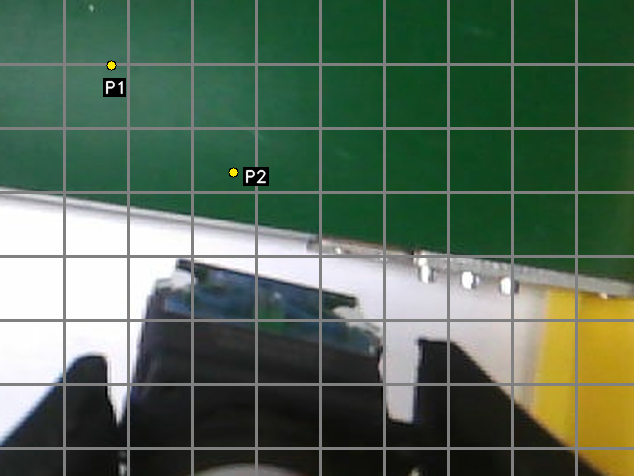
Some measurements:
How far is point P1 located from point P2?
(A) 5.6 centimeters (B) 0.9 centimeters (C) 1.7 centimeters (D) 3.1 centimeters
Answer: (A) 5.6 centimeters
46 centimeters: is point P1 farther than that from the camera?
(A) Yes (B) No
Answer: (B) No
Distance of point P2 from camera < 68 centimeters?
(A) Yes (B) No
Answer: (A) Yes
